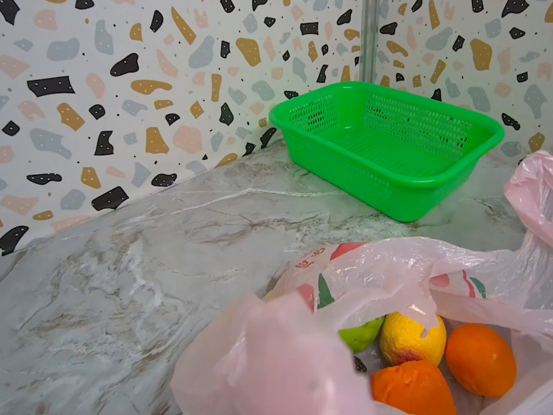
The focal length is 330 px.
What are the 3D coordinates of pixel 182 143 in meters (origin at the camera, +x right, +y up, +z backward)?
(-0.179, 0.117, -0.665)

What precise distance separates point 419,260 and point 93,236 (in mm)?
496

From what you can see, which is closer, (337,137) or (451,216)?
(451,216)

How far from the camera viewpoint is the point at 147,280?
0.463 metres

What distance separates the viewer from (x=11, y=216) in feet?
1.805

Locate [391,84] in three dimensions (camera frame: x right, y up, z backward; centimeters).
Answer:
(30.7, 30.3, -83.9)

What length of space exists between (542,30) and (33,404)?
88.2cm

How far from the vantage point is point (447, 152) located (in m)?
0.609

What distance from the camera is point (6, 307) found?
45.4 cm

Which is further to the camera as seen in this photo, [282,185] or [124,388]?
[282,185]

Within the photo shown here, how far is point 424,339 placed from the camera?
278 millimetres

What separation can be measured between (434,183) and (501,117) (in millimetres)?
376

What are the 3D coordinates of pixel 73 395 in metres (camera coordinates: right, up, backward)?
(-0.202, -0.178, -0.352)

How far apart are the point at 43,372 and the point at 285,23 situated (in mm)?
669

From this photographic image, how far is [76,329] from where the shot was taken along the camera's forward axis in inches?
16.36

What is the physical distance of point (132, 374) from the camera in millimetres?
361

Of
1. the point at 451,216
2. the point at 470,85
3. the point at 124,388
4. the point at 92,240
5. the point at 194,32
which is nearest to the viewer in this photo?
the point at 124,388

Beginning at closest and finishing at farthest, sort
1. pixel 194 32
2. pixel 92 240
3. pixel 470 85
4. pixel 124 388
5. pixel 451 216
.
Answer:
pixel 124 388 < pixel 451 216 < pixel 92 240 < pixel 194 32 < pixel 470 85

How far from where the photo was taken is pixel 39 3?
47.0 cm

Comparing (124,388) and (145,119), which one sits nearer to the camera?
(124,388)

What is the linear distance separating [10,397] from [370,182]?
0.484m

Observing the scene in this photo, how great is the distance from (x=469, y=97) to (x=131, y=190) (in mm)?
723

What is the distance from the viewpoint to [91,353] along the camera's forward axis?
0.387 meters
